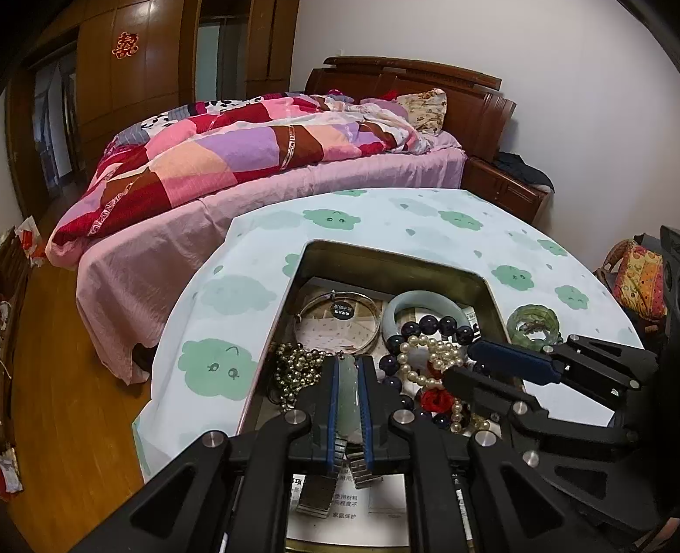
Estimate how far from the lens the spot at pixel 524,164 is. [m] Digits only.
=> 1.33
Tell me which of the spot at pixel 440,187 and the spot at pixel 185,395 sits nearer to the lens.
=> spot at pixel 185,395
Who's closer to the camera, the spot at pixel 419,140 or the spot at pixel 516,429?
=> spot at pixel 516,429
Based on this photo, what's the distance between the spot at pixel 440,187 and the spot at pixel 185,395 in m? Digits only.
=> 1.49
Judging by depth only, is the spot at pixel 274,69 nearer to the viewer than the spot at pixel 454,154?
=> No.
